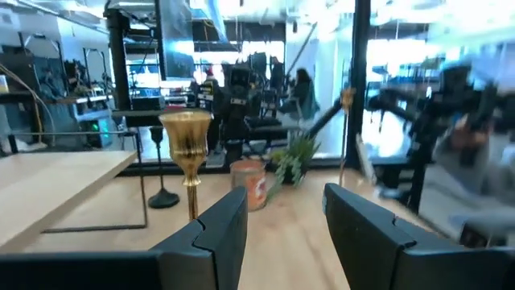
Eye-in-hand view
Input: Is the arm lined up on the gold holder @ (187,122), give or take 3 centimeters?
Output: No.
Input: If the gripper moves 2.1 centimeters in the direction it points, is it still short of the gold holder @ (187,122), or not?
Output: Yes.
